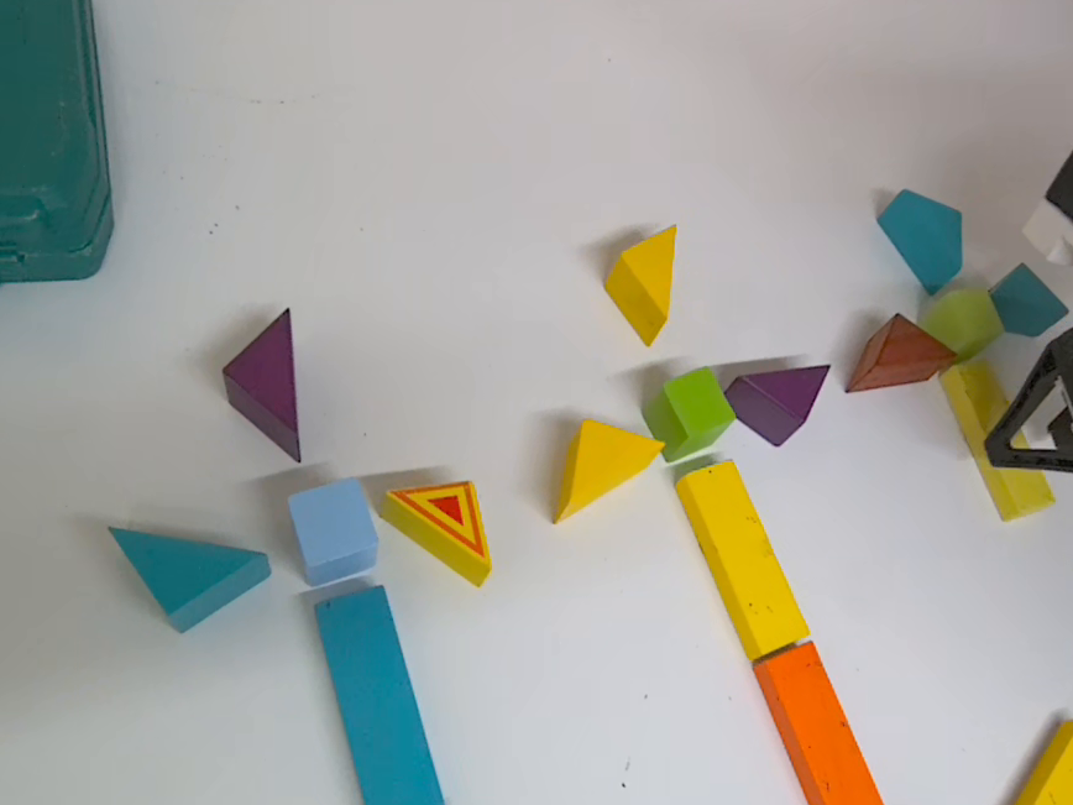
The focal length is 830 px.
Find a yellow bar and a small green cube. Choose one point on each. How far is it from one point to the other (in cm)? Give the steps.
Yellow bar: at (734, 543), depth ≈ 40.3 cm
Small green cube: at (685, 419), depth ≈ 40.1 cm
Offset across the image ≈ 6.1 cm
Depth offset = 40.3 − 40.1 = 0.2 cm
Distance = √(offset across the image² + depth offset²) = √(6.1² + 0.2²) = 6.1 cm
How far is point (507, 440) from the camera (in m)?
0.401
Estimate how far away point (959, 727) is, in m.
0.419
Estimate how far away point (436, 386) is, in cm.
40.0
